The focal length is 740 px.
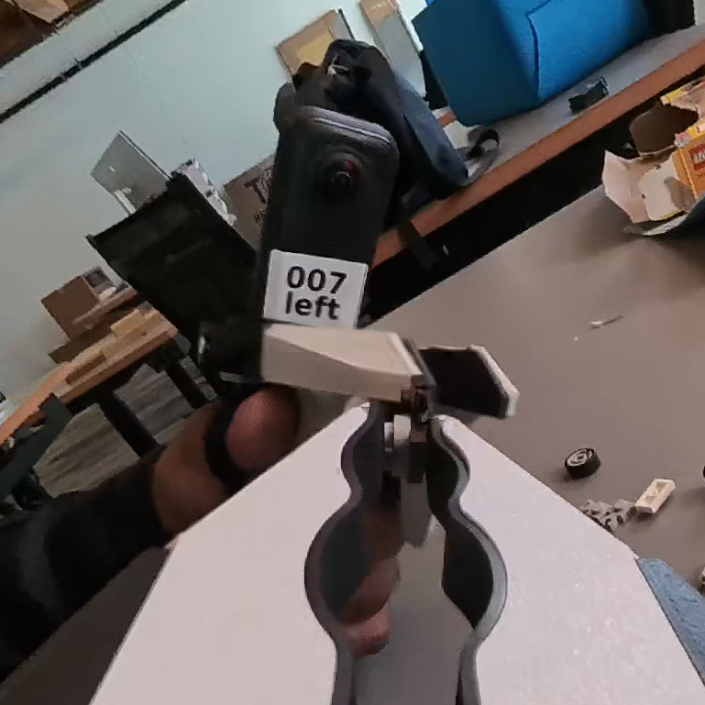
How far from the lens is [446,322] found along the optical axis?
0.618m

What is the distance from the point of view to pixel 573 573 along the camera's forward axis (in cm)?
8.7

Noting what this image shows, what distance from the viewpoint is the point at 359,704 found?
26.1cm

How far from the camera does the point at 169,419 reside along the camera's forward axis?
15.017 feet

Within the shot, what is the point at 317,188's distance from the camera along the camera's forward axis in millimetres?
297
